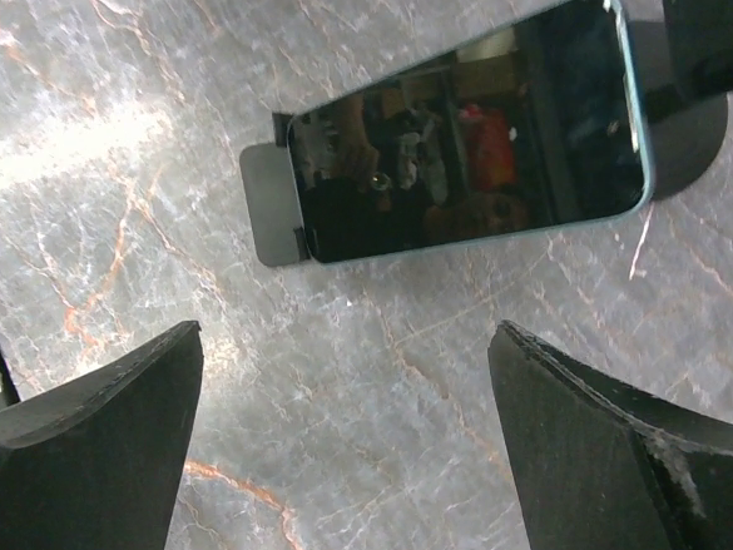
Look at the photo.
Farther one, pixel 644,44 or pixel 515,43? Return JSON. -> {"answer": "pixel 644,44"}
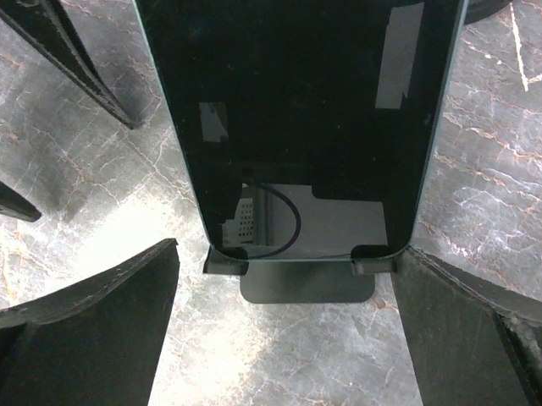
Farther one, pixel 294,336 or pixel 328,159? Return JSON. -> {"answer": "pixel 294,336"}
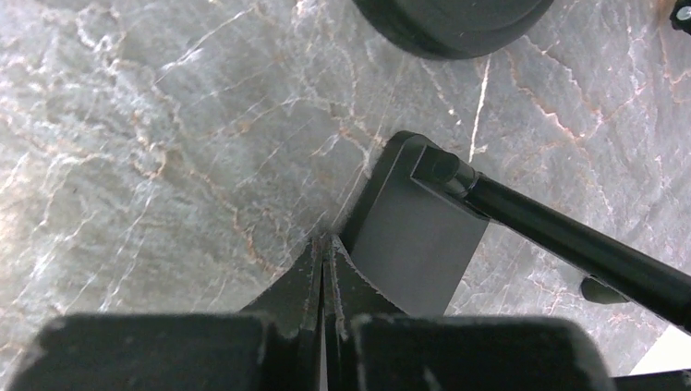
Farther one, pixel 96,72 or pixel 415,107? Return JSON. -> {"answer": "pixel 415,107"}
